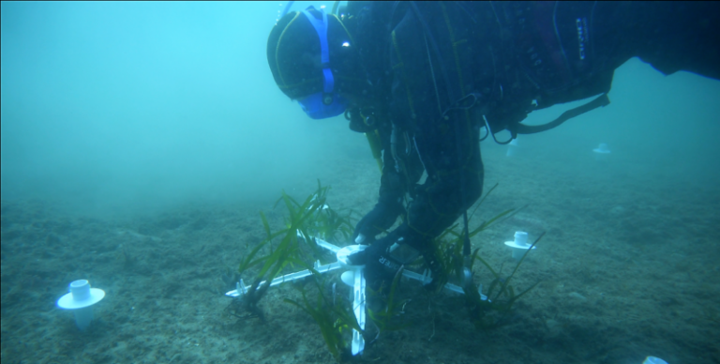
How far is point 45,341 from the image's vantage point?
2.24 metres

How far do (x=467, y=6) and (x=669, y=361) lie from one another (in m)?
2.50

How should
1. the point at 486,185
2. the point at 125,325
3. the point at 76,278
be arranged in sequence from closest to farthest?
the point at 125,325 → the point at 76,278 → the point at 486,185

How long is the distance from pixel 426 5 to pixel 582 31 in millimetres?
854

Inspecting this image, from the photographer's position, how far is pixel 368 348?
191cm

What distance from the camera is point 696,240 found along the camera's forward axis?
376cm

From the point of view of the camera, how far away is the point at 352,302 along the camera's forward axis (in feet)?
6.88

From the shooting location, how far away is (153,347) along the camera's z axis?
2119 millimetres

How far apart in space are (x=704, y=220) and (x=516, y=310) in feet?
14.8

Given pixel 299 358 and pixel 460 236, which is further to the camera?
pixel 460 236

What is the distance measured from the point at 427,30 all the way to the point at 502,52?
0.53 metres

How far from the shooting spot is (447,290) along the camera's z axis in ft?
8.29

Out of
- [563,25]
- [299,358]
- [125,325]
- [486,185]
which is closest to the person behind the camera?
[563,25]

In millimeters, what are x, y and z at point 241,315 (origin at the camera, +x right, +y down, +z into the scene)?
(-970, 1093, 2350)

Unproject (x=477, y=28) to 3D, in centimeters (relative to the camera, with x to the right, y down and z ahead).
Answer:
(69, -89, 167)

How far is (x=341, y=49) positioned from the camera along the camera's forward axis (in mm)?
1974

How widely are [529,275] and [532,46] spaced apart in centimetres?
223

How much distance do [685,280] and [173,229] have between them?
616 centimetres

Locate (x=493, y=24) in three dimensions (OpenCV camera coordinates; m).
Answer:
(0.79, -0.93, 1.70)

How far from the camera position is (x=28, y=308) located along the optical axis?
2629 millimetres

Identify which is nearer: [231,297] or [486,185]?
[231,297]

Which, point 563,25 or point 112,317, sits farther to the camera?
point 112,317

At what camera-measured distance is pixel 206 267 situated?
10.3ft
